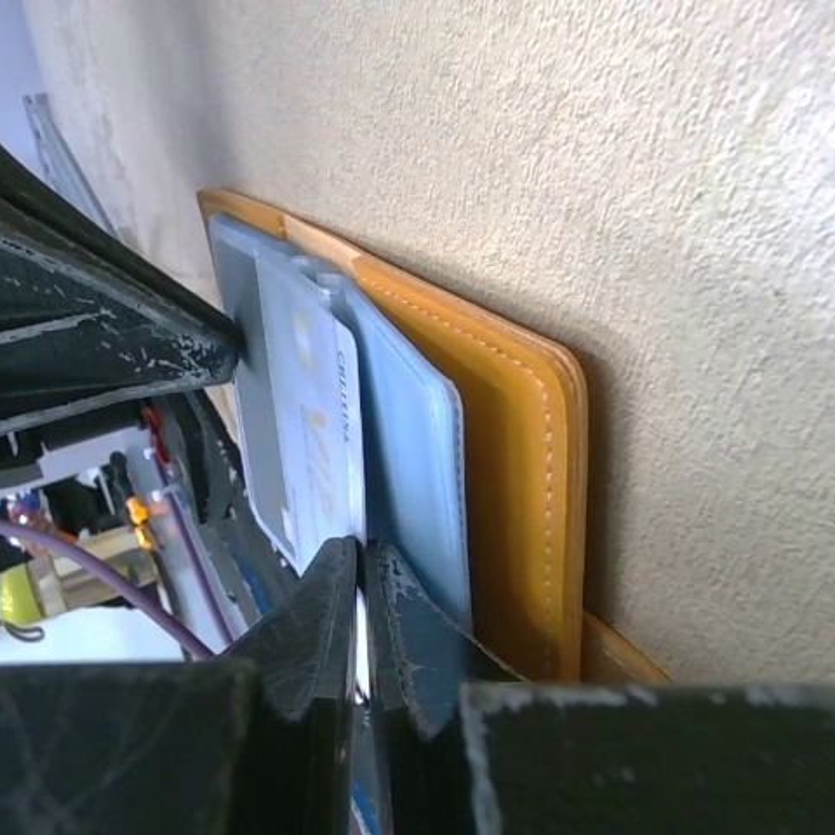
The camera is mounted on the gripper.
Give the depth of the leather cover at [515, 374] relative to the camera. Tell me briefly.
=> From where the picture was taken, the leather cover at [515, 374] is about 3.8 inches away.
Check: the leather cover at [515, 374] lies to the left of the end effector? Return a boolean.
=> false
